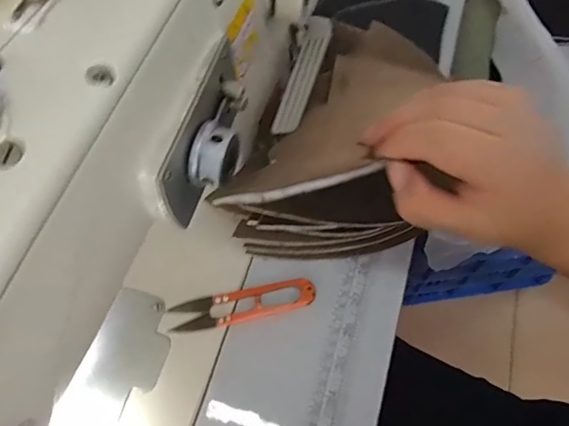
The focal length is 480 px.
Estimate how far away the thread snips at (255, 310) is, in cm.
37.2
